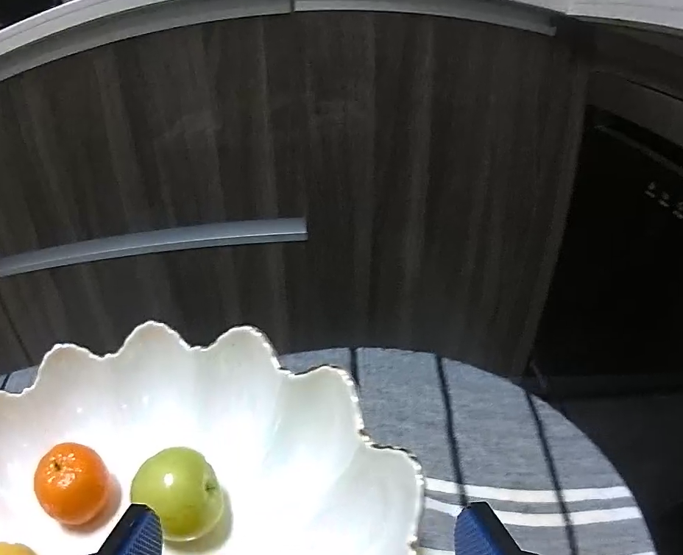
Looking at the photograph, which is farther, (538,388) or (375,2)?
(538,388)

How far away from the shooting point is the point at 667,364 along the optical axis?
411 millimetres

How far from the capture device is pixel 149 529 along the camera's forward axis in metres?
0.093

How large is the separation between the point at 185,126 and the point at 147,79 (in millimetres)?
92

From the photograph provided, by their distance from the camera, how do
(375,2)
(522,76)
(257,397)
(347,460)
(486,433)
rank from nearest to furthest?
(347,460) → (257,397) → (486,433) → (375,2) → (522,76)

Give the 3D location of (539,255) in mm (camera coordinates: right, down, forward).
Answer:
(334, -52, 726)

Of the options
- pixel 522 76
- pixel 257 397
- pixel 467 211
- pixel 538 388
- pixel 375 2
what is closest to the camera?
pixel 257 397

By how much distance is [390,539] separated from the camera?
0.161 m

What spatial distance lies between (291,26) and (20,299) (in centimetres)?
65.7

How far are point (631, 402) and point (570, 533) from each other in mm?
362

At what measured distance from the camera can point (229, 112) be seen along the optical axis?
1.933 ft

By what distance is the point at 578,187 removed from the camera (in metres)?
0.603

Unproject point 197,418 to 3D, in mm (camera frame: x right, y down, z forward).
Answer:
(-84, 80, 245)

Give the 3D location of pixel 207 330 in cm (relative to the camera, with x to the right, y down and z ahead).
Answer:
(-23.5, 8.9, 77.0)

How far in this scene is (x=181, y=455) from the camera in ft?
0.634

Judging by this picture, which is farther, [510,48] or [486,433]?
[510,48]

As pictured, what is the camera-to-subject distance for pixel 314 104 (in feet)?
1.944

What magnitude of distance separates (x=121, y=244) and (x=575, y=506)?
27.43 inches

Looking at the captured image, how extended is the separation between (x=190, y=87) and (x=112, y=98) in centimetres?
11.5

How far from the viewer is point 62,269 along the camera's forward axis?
0.676 metres

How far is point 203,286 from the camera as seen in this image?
0.724 metres

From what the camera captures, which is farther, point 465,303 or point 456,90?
point 465,303

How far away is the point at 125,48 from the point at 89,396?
50.4 cm
